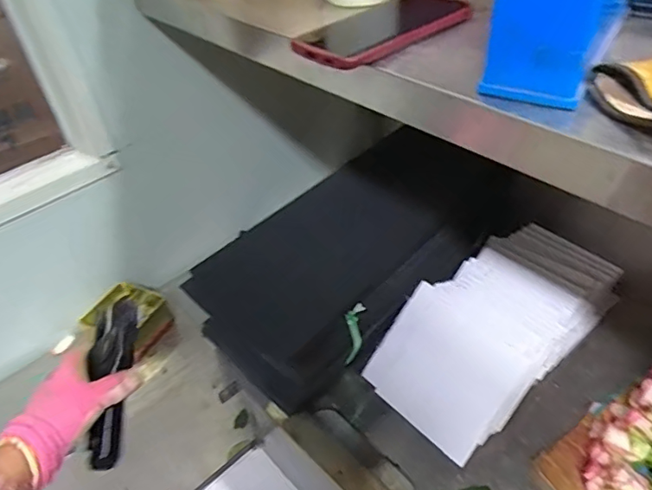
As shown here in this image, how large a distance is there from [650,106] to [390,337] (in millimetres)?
513

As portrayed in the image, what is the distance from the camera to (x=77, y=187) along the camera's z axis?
76.2 cm

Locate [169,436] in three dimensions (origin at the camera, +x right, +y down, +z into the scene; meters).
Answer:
(-0.221, 0.271, 0.728)

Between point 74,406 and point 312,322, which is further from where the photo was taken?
point 312,322

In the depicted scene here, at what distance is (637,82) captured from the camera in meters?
0.335

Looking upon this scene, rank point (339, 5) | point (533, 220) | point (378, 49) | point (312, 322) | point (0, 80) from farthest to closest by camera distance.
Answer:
point (0, 80)
point (533, 220)
point (312, 322)
point (339, 5)
point (378, 49)

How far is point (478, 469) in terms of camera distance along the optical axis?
0.670 meters

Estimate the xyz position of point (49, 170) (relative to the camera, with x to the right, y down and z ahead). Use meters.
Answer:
(-0.389, -0.105, 0.724)

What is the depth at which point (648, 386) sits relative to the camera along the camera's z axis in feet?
2.054

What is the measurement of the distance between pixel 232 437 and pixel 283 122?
51.8 centimetres

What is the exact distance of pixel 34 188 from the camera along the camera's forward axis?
0.724 metres

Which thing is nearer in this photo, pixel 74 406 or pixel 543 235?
pixel 74 406

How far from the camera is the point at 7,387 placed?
0.821 m

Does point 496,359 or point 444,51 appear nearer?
point 444,51

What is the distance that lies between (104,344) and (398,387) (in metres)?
0.410

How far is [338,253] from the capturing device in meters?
0.688

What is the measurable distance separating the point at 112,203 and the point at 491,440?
2.195 ft

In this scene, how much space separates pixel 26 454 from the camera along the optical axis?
44.8 centimetres

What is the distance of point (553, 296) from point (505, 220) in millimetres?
211

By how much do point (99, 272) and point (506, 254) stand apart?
0.667 metres

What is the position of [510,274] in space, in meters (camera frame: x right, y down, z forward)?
(0.279, 0.044, 0.777)

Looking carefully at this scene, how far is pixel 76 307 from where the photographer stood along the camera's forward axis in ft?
2.815

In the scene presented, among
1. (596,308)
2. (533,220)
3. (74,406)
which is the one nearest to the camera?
(74,406)
